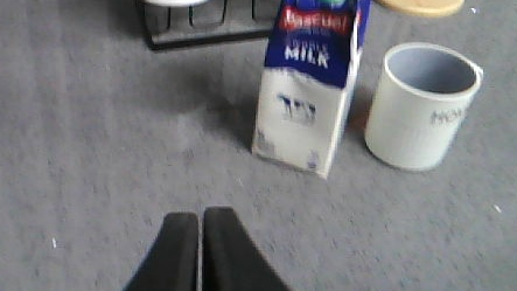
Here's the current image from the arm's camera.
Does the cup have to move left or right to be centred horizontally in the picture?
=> Left
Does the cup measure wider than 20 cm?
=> No
